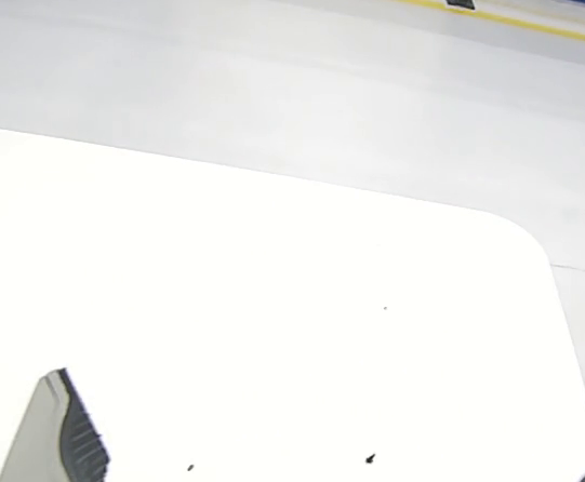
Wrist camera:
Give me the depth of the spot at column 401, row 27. 2.34 m
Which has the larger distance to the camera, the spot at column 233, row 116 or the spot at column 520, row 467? the spot at column 233, row 116
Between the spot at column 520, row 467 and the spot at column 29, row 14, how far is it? 2.31 m
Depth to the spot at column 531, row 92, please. 2.05 m
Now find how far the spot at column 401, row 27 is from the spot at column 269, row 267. 2.23 m
